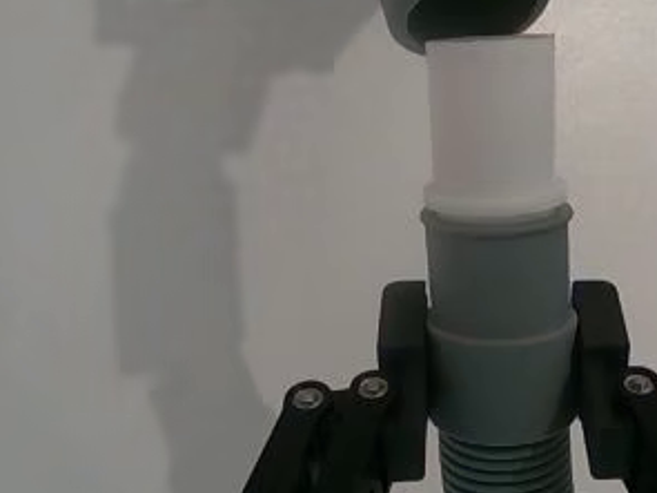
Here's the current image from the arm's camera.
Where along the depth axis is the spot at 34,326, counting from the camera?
23.1 cm
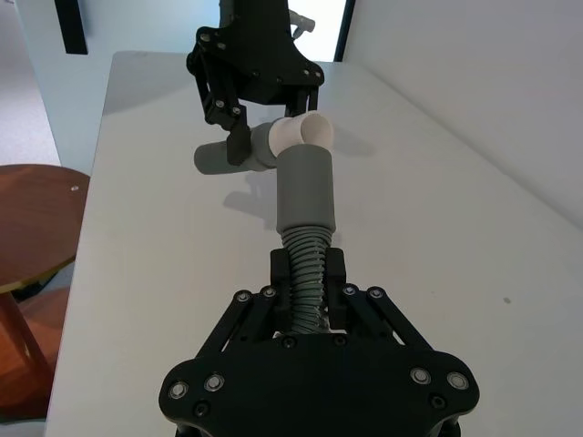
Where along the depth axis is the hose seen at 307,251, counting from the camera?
16.9 cm
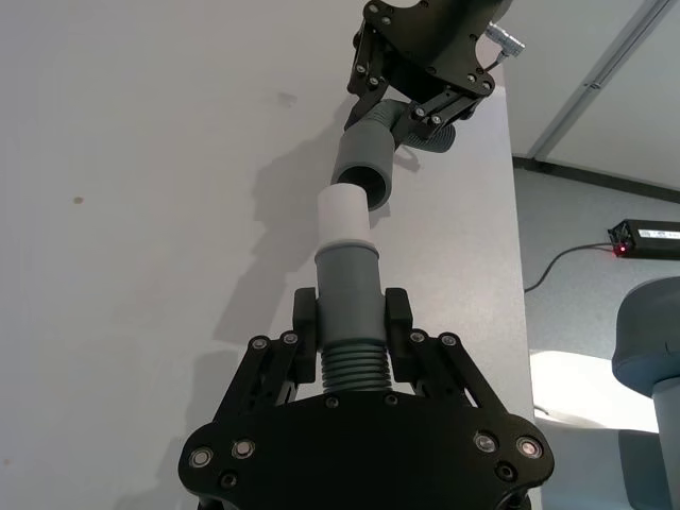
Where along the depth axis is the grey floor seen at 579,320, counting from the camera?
116.2 cm
